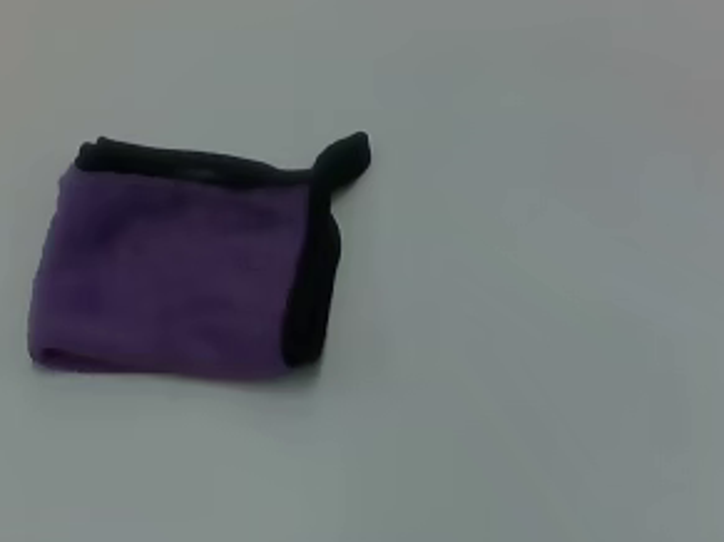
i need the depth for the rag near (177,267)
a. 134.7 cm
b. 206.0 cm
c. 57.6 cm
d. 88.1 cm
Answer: c. 57.6 cm
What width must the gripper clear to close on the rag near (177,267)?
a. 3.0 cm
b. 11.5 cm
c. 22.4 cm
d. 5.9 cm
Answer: b. 11.5 cm
